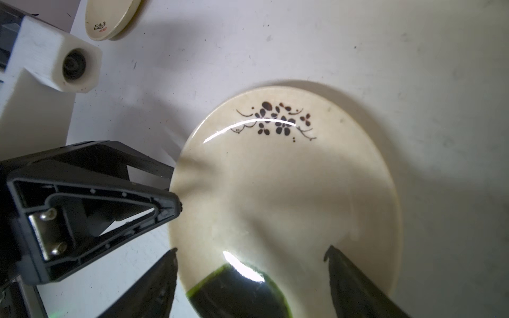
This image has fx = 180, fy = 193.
Question for the scene: gripper goes 1 centimeter ahead in its facing direction — is the cream plate near (283, 184) still beyond it? Return a boolean. true
What would it take, sideways and vertically, for the arm to point at the cream plate near (283, 184), in centimetres? Reply in plain English. 2.0 centimeters to the right and 2.0 centimeters up in the gripper frame.
